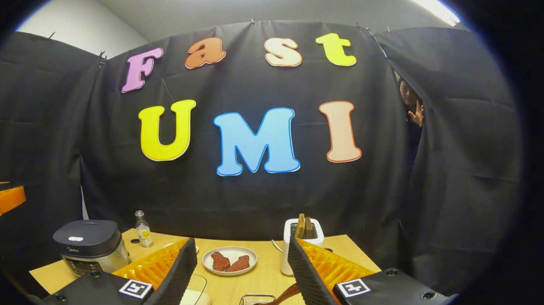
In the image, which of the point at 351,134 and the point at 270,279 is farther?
the point at 351,134

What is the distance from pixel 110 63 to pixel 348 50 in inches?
65.82

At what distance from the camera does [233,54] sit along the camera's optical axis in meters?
0.878

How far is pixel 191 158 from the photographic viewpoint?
0.831 metres

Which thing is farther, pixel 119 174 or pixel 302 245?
pixel 119 174

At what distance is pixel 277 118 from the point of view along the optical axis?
84.9 cm

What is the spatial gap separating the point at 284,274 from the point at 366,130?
2.595 ft

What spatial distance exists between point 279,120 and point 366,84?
1.816 ft

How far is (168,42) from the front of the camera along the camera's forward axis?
2.912 feet

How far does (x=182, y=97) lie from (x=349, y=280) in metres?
1.004

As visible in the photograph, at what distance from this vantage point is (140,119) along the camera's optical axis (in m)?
0.813

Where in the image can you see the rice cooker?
[91, 246]

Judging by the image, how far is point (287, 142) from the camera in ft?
2.759

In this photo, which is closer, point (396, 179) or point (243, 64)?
point (396, 179)

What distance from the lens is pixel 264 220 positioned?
2.688 feet

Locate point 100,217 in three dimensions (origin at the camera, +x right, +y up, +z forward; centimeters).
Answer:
(-109.0, -46.7, 74.6)

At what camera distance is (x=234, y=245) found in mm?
707

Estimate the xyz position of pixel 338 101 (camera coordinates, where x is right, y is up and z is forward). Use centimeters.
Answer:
(33.7, 28.4, 85.6)
